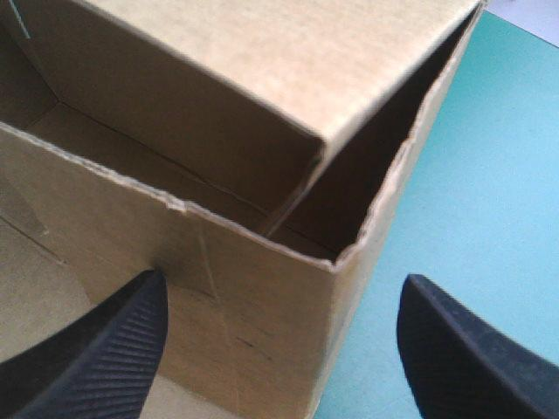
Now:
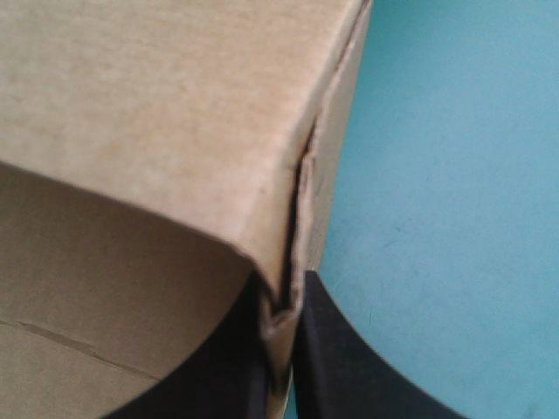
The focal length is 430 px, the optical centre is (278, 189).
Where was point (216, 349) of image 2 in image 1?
on the gripper
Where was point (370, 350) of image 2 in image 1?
on the gripper
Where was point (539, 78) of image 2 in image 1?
out of view
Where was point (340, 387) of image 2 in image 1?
on the gripper
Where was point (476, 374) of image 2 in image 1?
out of view
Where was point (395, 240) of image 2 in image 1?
hidden
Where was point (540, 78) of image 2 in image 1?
out of view
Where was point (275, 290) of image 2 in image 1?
on the gripper
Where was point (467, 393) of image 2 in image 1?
out of view
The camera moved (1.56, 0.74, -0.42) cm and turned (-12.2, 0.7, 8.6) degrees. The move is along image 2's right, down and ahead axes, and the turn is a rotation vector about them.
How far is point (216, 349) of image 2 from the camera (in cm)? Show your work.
In image 1: it moves with the camera, so can't triangulate
Depth by eye ≈ 8.0 cm
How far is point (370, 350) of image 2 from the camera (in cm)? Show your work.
In image 1: it moves with the camera, so can't triangulate
Depth by eye ≈ 8.2 cm
